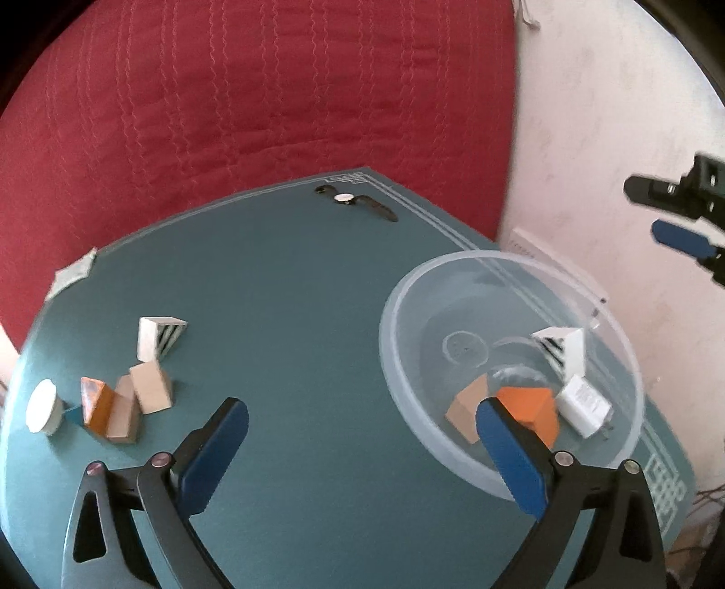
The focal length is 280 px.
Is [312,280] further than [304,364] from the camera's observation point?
Yes

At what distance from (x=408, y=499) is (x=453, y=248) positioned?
268 mm

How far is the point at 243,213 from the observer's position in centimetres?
40.2

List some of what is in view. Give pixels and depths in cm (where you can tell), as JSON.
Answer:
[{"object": "white wall", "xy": [611, 135]}, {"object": "wristwatch", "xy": [356, 201], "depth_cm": 40.9}, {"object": "red quilted mattress", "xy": [249, 113], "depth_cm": 39.4}, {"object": "orange block", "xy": [533, 410], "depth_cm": 13.9}, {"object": "plain wooden block", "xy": [466, 410], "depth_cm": 14.5}, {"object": "white charger plug", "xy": [582, 405], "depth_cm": 14.1}]

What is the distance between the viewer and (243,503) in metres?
0.128

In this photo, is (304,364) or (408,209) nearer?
(304,364)

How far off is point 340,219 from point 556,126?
2.289ft

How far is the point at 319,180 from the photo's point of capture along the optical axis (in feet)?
1.642

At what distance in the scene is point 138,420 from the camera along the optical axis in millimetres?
155

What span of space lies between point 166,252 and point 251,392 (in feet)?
0.987

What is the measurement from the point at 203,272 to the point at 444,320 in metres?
0.271

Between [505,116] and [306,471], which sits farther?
[505,116]

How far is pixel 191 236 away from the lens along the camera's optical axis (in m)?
0.361

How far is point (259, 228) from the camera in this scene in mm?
359

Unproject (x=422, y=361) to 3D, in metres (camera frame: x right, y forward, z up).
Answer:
(0.043, 0.198, -0.032)

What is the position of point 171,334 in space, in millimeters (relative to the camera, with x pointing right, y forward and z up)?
(-176, 211, -15)

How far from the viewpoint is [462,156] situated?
2.044ft

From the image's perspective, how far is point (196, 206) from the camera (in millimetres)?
461
